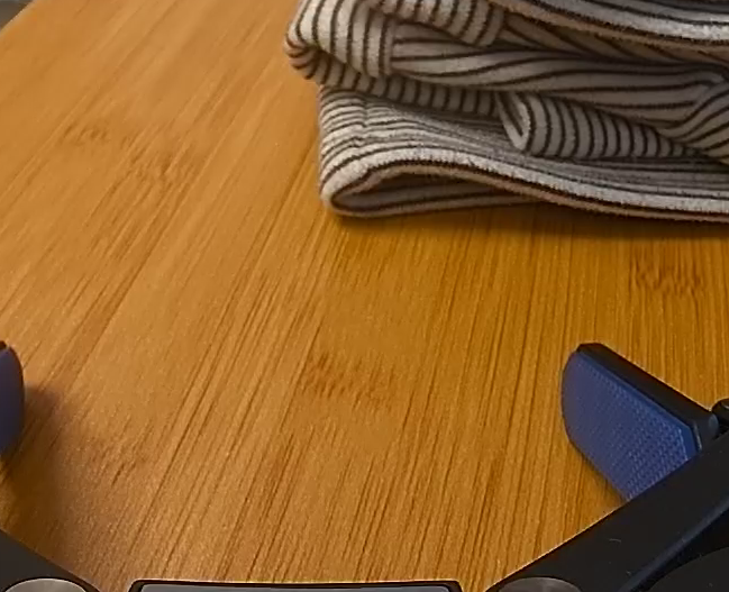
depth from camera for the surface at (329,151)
Roughly 0.19 meters

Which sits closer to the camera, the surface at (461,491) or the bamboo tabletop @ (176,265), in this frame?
The surface at (461,491)

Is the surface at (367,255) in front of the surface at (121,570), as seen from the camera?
No

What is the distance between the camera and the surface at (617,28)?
Roughly 0.16 meters

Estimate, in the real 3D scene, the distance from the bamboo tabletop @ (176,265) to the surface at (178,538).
Roughly 0.06 meters

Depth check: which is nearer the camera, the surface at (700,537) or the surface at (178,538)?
The surface at (700,537)

